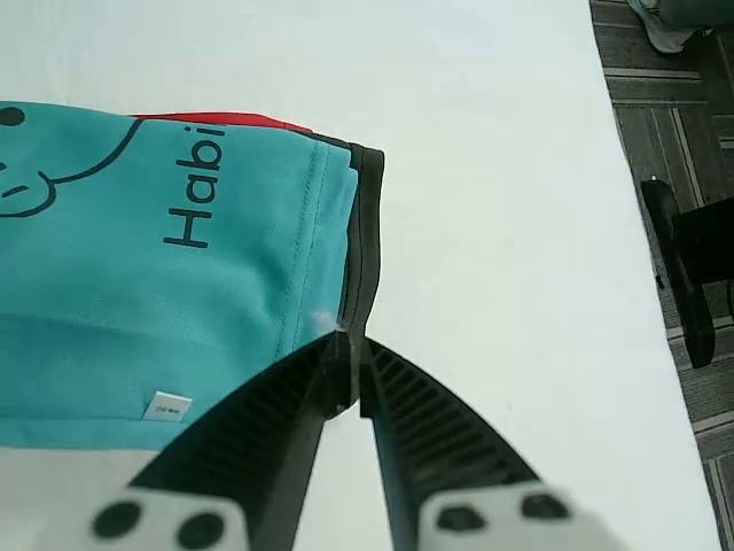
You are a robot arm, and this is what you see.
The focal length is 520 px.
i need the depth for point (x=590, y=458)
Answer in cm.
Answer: around 32.7 cm
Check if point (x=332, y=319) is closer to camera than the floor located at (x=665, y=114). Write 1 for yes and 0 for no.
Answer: 1
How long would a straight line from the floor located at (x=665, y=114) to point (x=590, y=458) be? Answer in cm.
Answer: around 134.7 cm
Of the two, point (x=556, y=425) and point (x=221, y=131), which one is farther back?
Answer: point (x=556, y=425)
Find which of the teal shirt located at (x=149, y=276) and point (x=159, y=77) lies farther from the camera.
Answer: point (x=159, y=77)
